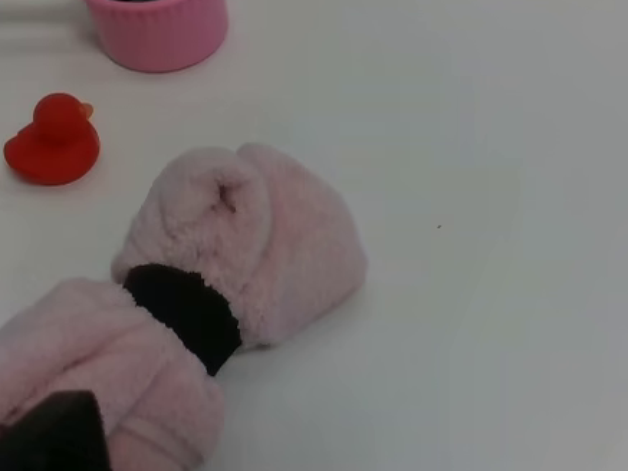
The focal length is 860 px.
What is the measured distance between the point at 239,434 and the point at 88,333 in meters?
0.101

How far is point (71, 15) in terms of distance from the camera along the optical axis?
58.5 cm

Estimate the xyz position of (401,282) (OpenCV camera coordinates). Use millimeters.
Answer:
(44, 24, 435)

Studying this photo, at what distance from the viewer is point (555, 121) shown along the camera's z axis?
500 millimetres

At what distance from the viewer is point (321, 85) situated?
20.89 inches

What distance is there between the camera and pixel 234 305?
375 mm

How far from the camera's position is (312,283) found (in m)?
0.396

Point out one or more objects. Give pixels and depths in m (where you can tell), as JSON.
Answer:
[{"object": "red toy duck", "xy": [52, 140], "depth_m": 0.471}, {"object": "black band", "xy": [181, 309]}]

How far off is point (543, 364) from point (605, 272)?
0.065 m

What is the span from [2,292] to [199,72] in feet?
0.605

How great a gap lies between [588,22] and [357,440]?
0.325 metres

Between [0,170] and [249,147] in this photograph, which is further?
[0,170]

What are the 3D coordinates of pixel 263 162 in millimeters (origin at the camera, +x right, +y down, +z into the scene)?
(-23, -33, 389)

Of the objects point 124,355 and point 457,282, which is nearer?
point 124,355

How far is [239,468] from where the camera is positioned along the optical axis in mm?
376

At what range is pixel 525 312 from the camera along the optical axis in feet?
1.376

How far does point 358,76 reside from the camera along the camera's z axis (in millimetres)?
534
